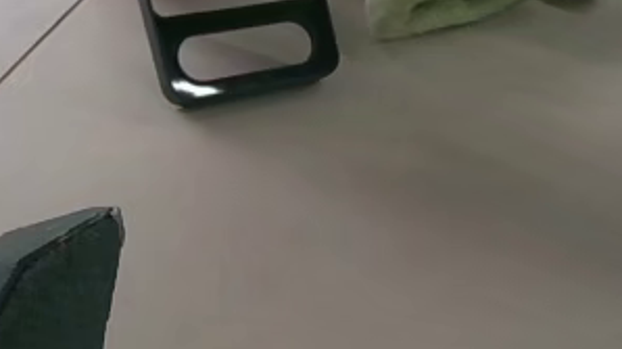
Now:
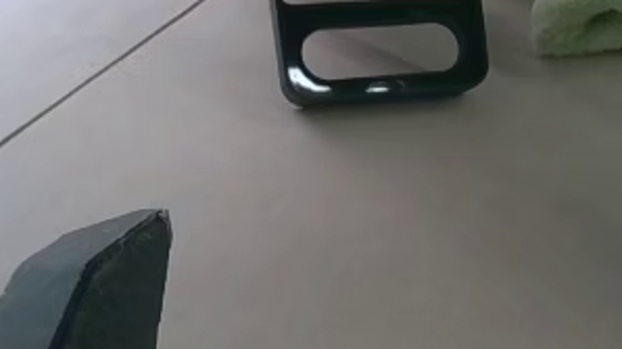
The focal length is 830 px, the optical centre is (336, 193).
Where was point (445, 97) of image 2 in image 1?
[306, 85]
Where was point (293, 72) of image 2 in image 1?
[177, 79]
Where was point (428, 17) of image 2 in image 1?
[282, 17]
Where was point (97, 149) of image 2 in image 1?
[5, 165]
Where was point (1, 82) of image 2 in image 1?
out of view
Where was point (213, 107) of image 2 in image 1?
[103, 114]
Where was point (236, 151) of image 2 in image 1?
[135, 152]
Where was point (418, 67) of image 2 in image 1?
[279, 62]
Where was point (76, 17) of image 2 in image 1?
out of view
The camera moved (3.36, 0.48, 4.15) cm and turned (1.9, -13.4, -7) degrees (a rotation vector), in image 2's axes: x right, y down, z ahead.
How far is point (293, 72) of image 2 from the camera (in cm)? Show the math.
In image 1: (177, 79)
Lens distortion: small
With the camera's turn undone = (177, 79) rotated by (-1.9, 13.4, 7) degrees = (386, 102)
Parallax in x = 386 - 293 = 93 px
Pixels from centre = 386 - 336 = 50 px
Depth = (focal length * move right - pixels from centre * move ahead) / parallax = (830 * 3.36 - 50 * 4.15) / 93 = (2788.8 - 207.5) / 93 = 2581.3 / 93 = 27.8 cm
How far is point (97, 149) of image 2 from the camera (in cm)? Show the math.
In image 1: (5, 165)
Lens distortion: small
With the camera's turn undone = (5, 165) rotated by (-1.9, 13.4, 7) degrees = (218, 167)
Parallax in x = 218 - 97 = 121 px
Pixels from centre = 218 - 336 = -118 px
Depth = (focal length * move right - pixels from centre * move ahead) / parallax = (830 * 3.36 - (-118) * 4.15) / 121 = (2788.8 - (-489.7)) / 121 = 3278.5 / 121 = 27.1 cm
